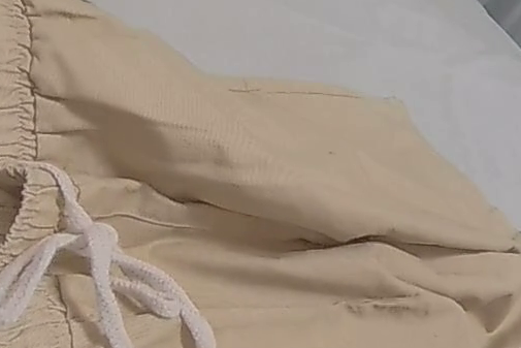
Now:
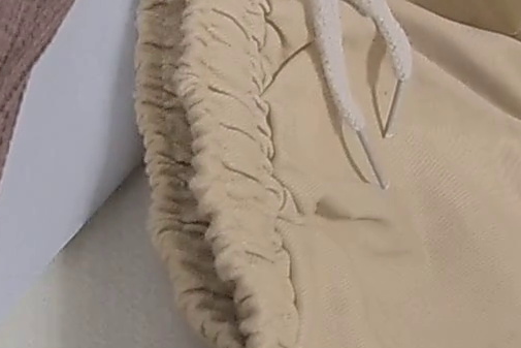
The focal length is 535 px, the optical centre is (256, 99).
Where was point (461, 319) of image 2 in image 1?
out of view
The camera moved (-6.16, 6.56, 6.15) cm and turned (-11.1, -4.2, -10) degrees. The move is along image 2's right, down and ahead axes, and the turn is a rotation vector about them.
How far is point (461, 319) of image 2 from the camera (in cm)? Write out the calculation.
Match in image 1: out of view, so can't triangulate
Depth by eye: about 15.0 cm
